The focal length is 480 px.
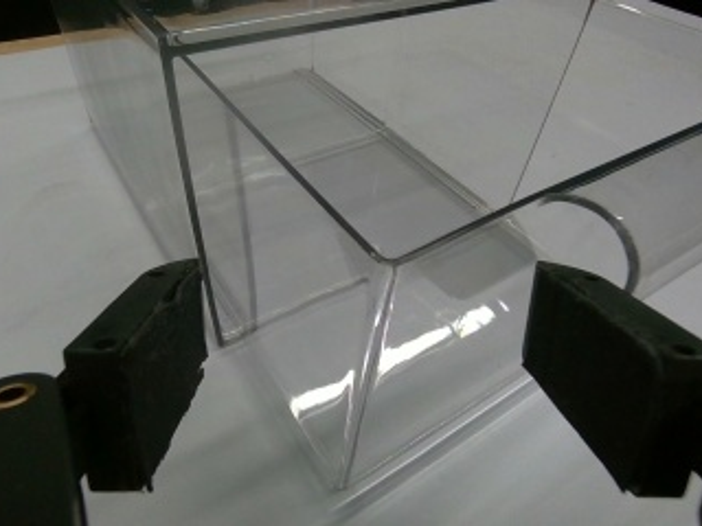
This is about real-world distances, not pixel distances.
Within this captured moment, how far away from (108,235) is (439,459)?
6.62 inches

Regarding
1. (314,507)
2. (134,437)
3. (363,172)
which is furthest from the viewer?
(363,172)

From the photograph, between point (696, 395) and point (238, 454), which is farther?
point (238, 454)

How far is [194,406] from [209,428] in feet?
0.033

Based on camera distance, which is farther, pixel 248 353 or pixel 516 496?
pixel 248 353

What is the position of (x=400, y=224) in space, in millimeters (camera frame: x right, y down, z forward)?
(24, -19, 235)

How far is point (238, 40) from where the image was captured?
9.4 centimetres

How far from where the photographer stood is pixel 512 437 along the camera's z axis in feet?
0.537

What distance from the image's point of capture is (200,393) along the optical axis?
162mm

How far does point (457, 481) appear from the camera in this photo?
15.1cm

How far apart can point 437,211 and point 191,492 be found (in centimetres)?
16.9

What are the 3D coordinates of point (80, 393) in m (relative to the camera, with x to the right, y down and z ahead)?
(-0.039, 0.019, 0.066)

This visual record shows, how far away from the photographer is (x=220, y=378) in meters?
0.167

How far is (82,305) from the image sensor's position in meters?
0.183

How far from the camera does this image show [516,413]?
0.557 ft

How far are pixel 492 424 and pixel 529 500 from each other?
25 millimetres

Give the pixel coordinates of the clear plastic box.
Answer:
(380, 165)

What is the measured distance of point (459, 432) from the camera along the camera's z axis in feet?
0.534
